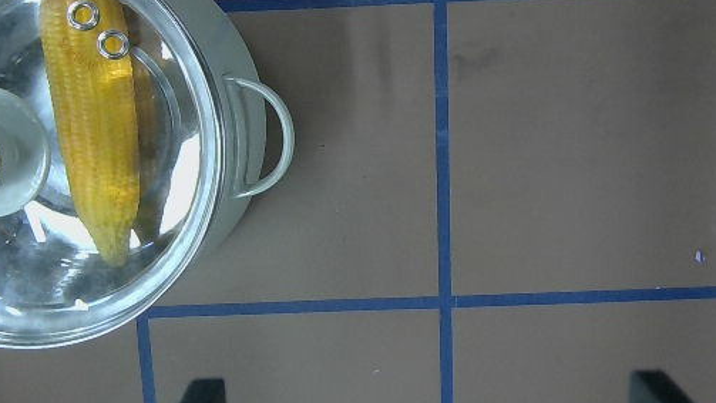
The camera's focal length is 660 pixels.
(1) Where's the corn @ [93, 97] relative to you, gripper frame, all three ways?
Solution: Left: 18.7cm, up: 6.4cm, forward: 25.6cm
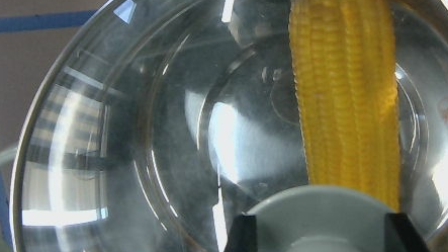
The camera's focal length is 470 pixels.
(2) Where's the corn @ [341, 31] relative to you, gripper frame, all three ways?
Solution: Right: 1.3cm, up: 7.0cm, forward: 5.6cm
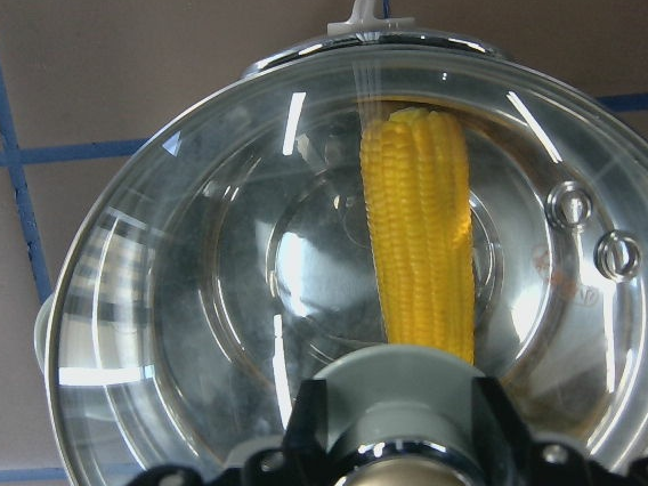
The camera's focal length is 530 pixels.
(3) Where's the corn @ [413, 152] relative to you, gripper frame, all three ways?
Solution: Right: 1.2cm, up: 7.8cm, forward: 8.1cm
